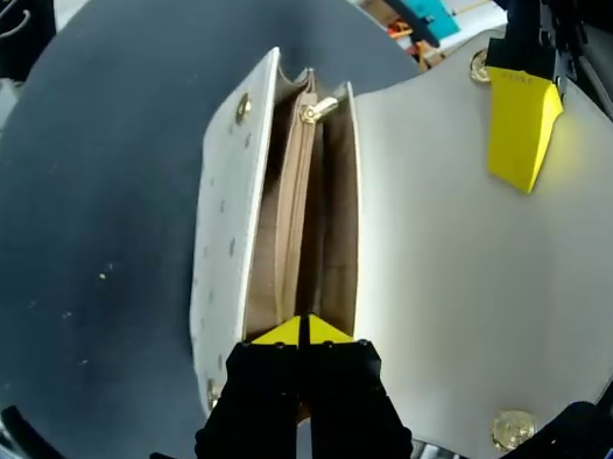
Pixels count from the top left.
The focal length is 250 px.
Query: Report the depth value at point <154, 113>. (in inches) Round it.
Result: 6 inches
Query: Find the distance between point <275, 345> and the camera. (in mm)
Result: 79 millimeters
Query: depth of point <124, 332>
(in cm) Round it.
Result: 14 centimeters
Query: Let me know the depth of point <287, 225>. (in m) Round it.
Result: 0.11 meters
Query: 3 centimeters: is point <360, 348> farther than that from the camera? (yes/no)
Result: yes
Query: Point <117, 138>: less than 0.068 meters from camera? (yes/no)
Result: no
